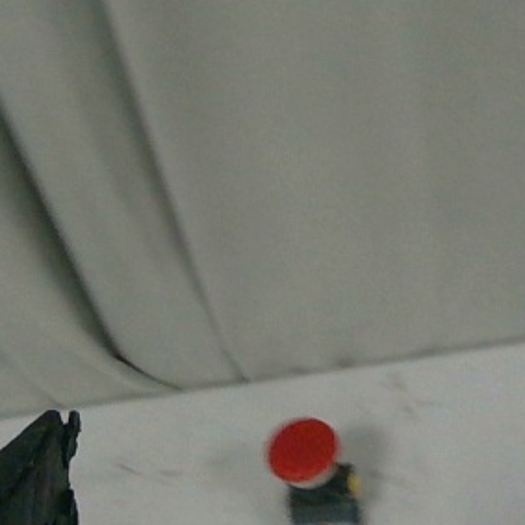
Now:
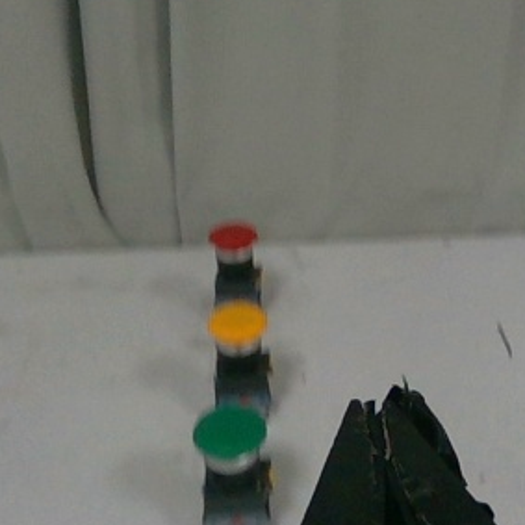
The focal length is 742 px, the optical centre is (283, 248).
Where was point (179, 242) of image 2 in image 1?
[241, 380]
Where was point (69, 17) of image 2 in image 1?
[8, 160]
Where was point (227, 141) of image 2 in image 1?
[276, 272]
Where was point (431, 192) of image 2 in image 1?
out of view
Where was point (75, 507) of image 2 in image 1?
out of view
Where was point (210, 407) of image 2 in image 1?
out of view
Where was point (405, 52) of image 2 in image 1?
out of view
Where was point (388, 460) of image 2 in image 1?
on the gripper
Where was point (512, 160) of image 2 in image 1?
out of view
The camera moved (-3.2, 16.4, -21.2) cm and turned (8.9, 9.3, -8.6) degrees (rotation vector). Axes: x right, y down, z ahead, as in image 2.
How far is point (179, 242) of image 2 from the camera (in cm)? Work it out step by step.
Match in image 1: (241, 380)
Lens distortion: small
Without the rotation = (241, 380) rotated by (-8.9, -9.3, 8.6) degrees = (84, 490)
Shift in y = 490 - 242 = 248 px
Pixels from centre = 490 - 248 = 242 px
Depth = (focal length × move down - pixels from centre × move ahead) / shift = (742 × 16.4 - 242 × (-21.2)) / 248 = (12168.8 - (-5130.4)) / 248 = 17299.2 / 248 = 69.8 cm
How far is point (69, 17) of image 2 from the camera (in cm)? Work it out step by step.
Match in image 1: (8, 160)
Lens distortion: small
Without the rotation = (8, 160) rotated by (-8.9, -9.3, 8.6) degrees = (-126, 221)
Shift in y = 221 - 17 = 204 px
Pixels from centre = 221 - 248 = -27 px
Depth = (focal length × move down - pixels from centre × move ahead) / shift = (742 × 16.4 - (-27) × (-21.2)) / 204 = (12168.8 - 572.4) / 204 = 11596.4 / 204 = 56.8 cm
